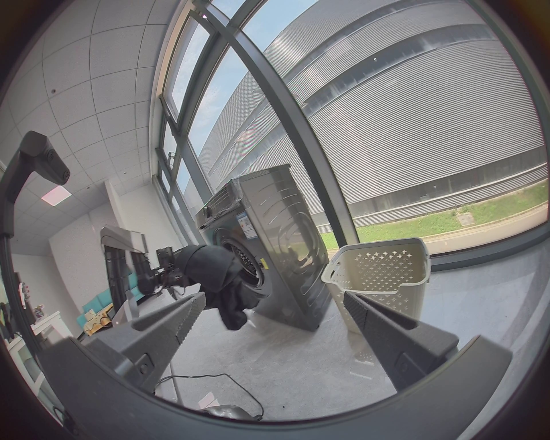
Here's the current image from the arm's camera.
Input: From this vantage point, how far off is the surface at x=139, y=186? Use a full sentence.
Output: The surface at x=139, y=186 appears at a camera distance of 137.1 inches.
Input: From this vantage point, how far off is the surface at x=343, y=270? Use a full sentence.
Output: The surface at x=343, y=270 appears at a camera distance of 26.4 inches.
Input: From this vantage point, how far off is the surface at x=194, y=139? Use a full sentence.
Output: The surface at x=194, y=139 appears at a camera distance of 65.5 inches.
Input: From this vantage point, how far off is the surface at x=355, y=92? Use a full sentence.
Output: The surface at x=355, y=92 appears at a camera distance of 20.3 inches.
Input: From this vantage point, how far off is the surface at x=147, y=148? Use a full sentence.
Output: The surface at x=147, y=148 appears at a camera distance of 97.1 inches.
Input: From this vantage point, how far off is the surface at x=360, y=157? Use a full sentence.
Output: The surface at x=360, y=157 appears at a camera distance of 25.7 inches.
